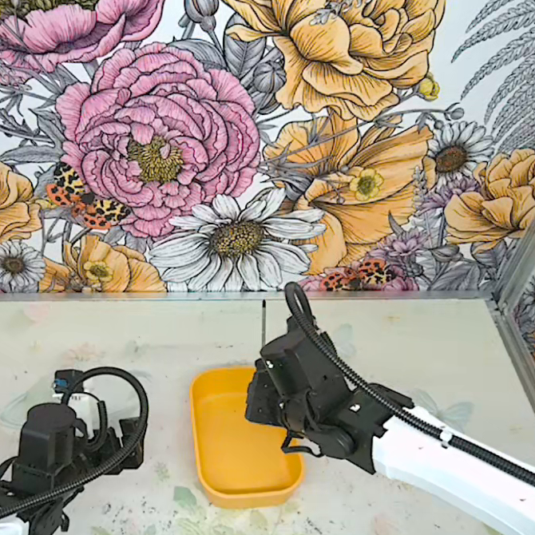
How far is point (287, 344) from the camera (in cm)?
65.3
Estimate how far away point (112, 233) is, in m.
1.160
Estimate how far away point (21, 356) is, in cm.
114.1
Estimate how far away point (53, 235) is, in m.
1.169
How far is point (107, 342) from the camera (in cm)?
116.6
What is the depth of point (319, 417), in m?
0.642
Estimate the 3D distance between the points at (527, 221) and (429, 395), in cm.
39.0
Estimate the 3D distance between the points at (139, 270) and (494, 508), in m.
0.867
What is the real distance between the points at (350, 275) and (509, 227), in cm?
30.5
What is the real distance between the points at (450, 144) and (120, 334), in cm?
67.8
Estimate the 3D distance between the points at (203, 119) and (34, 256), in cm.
43.8
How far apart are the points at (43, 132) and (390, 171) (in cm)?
60.2
